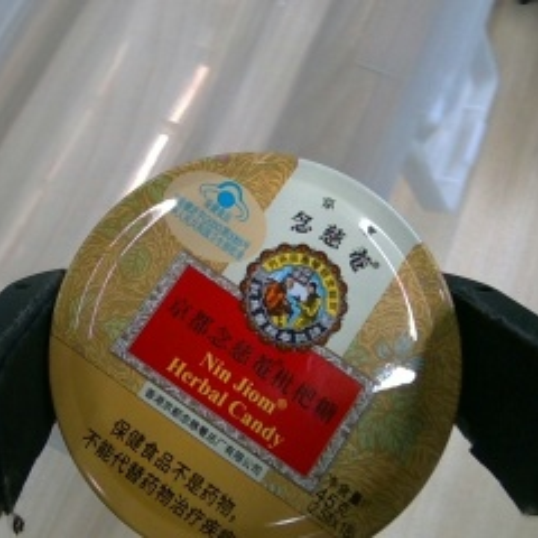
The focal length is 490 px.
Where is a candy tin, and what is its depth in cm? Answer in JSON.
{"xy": [256, 337], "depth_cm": 7.9}
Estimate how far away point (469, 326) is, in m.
0.085
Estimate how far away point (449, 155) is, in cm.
18.3
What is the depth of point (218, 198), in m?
0.082
